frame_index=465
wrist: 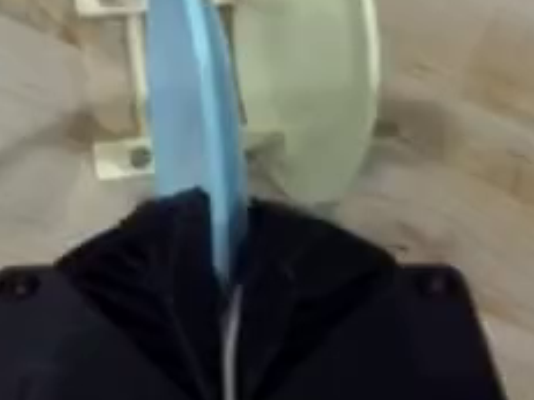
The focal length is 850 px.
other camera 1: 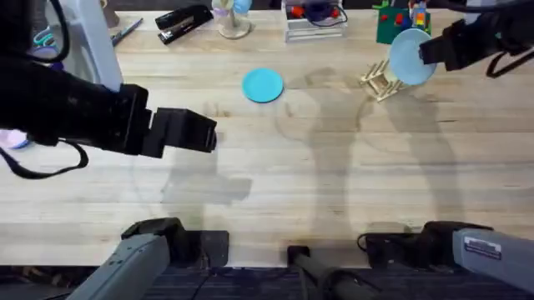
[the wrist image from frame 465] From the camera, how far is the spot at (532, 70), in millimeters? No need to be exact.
I'd estimate 410 mm.
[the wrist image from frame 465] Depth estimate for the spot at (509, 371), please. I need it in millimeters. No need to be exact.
The depth is 416 mm.
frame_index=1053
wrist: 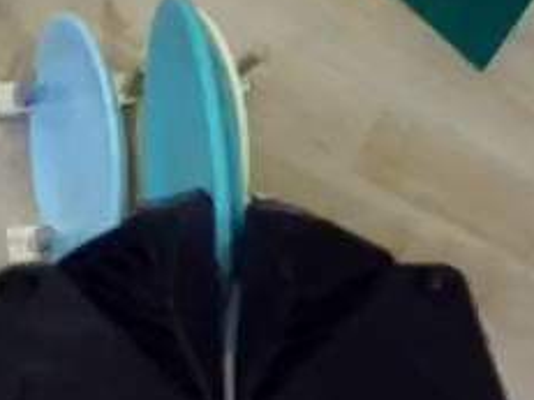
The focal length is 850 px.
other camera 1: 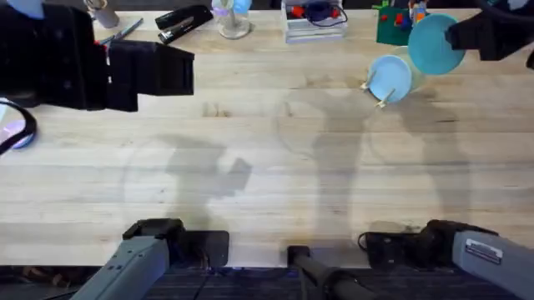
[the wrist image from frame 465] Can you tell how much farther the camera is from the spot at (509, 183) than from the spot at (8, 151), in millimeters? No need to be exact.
Approximately 59 mm.
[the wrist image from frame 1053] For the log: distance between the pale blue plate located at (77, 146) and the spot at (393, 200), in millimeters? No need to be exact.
Looks like 189 mm.
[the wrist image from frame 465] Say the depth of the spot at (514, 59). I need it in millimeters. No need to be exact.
Depth: 407 mm.
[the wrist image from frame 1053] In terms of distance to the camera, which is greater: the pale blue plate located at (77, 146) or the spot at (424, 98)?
The spot at (424, 98) is the farther one.
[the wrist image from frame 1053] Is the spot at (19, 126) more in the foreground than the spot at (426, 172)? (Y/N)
Y.
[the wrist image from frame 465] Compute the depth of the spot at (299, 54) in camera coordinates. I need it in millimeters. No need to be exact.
Looks like 308 mm.
